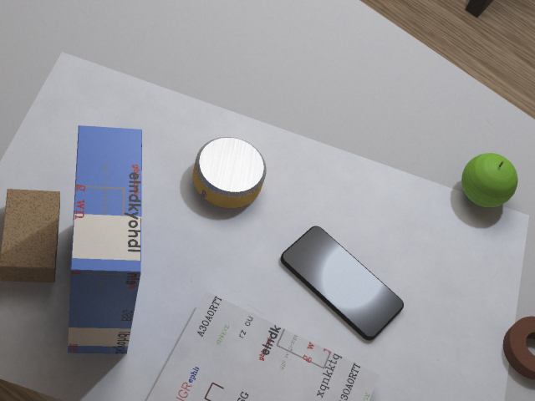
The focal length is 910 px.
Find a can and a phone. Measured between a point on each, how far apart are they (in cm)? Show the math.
Can: at (229, 172), depth ≈ 107.2 cm
Phone: at (342, 282), depth ≈ 105.5 cm
Difference in the image plane ≈ 18.3 cm
Depth difference = 107.2 − 105.5 = 1.7 cm
Straight-line distance = √(difference in the image plane² + depth difference²) = √(18.3² + 1.7²) = 18.4 cm
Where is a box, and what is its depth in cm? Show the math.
Position in the image: (105, 240)
Opposite edges: (72, 239), (141, 241)
Size in pixels = √((141 − 72)² + (241 − 239)²) = 69 px
Actual size ≈ 6.1 cm
Distance = focal length × actual size / size in pixels = 910 × 6.1 / 69 = 80.4 cm
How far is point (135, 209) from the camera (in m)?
0.84
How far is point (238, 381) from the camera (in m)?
0.95
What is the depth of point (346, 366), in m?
0.99
